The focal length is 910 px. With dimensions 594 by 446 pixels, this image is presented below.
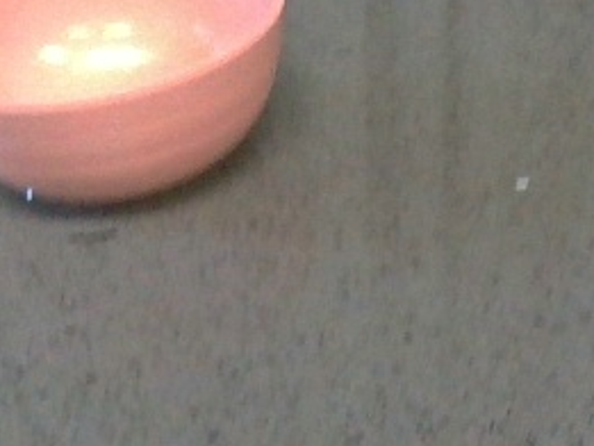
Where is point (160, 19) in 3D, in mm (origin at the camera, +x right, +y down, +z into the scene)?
(-56, -82, 387)

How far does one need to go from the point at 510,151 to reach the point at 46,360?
7.05 inches

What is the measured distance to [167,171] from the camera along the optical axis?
30.6cm

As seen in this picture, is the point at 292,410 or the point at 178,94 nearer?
the point at 292,410

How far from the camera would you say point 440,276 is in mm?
279

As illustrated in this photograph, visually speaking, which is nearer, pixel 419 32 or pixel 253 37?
pixel 253 37

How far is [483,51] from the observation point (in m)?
0.402

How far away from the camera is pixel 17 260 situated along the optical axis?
308mm

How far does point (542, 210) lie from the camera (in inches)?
11.88

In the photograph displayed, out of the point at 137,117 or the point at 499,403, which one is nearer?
the point at 499,403

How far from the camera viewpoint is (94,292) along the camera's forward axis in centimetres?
29.0

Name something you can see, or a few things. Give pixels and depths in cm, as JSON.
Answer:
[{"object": "bowl", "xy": [94, 62], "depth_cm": 38.9}]

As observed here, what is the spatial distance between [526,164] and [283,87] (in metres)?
0.115

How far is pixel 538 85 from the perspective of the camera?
37.2 cm

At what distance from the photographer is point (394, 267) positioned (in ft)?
0.937

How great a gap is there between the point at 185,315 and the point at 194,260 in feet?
0.090

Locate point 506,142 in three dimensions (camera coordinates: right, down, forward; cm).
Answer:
(7.7, -2.9, 33.9)

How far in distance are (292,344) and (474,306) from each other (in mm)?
55
